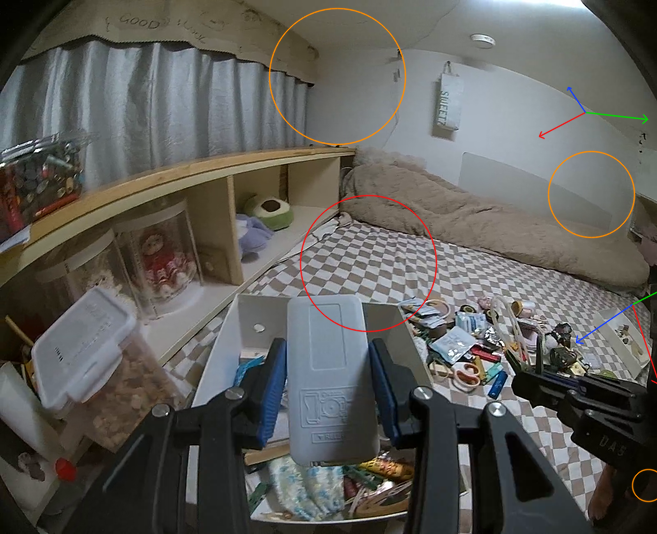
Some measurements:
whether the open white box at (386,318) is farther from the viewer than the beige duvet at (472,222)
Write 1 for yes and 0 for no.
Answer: 0
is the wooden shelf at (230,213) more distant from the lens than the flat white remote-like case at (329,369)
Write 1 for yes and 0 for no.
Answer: 1
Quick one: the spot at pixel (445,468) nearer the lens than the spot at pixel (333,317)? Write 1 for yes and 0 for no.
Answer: 1
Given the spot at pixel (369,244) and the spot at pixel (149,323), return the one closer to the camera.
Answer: The spot at pixel (149,323).
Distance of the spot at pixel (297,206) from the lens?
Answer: Approximately 114.3 centimetres.
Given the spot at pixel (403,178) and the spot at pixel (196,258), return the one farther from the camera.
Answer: The spot at pixel (403,178).
